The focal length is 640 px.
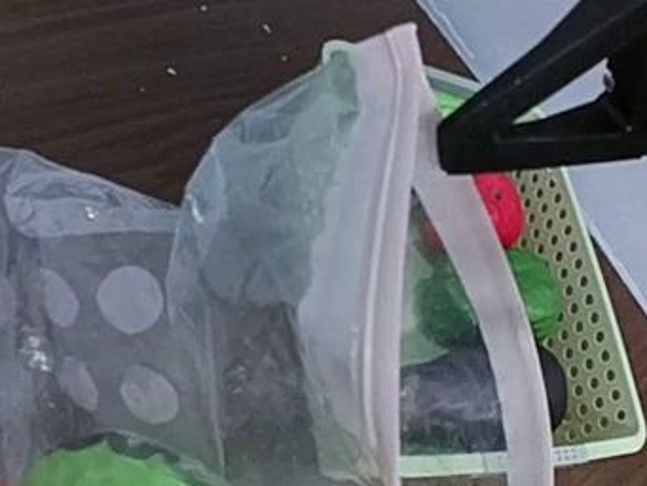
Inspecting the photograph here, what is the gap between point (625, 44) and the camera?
14.7 centimetres

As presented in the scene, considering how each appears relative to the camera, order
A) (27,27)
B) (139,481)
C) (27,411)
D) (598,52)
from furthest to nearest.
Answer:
(27,27), (27,411), (139,481), (598,52)

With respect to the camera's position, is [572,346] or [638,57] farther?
[572,346]

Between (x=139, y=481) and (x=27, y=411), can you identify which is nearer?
(x=139, y=481)

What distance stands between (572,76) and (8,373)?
29.1 cm

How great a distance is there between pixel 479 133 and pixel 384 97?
2.7 cm

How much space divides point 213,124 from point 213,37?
0.093 meters

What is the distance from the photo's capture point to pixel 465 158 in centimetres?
14.8

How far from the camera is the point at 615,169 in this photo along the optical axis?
61.7 centimetres

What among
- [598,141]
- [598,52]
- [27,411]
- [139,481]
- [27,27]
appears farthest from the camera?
[27,27]

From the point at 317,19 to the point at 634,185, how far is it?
1.198ft

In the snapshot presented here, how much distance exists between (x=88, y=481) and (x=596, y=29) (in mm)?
205

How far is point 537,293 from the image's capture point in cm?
41.1

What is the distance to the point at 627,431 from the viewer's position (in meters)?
0.374

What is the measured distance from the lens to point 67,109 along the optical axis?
0.405 metres

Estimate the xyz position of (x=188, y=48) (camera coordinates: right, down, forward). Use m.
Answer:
(-0.109, -0.152, 0.482)

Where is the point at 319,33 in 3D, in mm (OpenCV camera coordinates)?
(-5, -191, 563)

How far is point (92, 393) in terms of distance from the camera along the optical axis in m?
0.303

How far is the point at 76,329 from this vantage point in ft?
1.021

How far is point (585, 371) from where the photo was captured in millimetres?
414

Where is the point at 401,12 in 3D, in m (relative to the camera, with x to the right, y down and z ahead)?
(0.081, -0.244, 0.643)

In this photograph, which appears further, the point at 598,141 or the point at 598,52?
the point at 598,141

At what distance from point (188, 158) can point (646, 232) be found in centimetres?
47.1
